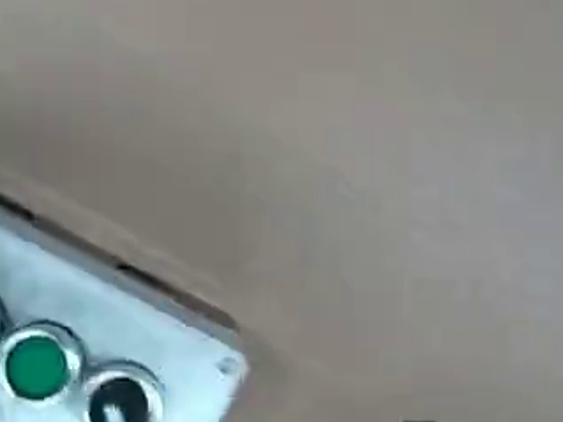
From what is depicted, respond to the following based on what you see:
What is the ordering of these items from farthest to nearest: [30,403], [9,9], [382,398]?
[382,398], [9,9], [30,403]

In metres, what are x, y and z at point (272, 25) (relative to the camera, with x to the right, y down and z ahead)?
(-0.004, -0.089, 0.323)

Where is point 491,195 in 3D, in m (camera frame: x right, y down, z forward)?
(0.102, -0.008, 0.340)

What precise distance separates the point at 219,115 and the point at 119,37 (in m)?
0.060

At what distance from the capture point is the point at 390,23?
330 mm

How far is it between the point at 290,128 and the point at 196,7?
72 millimetres

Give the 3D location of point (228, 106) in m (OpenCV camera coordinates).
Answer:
(-0.025, -0.050, 0.323)

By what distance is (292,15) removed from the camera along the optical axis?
324 millimetres

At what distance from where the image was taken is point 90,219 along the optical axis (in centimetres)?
31.8

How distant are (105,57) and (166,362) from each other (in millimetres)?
147

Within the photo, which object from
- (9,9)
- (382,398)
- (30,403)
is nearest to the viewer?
(30,403)

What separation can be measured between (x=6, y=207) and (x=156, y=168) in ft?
0.236

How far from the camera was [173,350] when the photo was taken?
261 mm

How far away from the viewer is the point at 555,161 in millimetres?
342

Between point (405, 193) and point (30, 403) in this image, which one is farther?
point (405, 193)

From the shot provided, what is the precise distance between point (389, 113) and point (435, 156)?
0.031m

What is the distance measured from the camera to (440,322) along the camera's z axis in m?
0.340

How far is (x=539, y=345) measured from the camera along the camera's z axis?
0.346 m

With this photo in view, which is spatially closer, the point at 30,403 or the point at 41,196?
the point at 30,403

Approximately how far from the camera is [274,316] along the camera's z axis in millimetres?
331

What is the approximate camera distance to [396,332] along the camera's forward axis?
338 mm

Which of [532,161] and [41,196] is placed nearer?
[41,196]

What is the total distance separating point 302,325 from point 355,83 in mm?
119
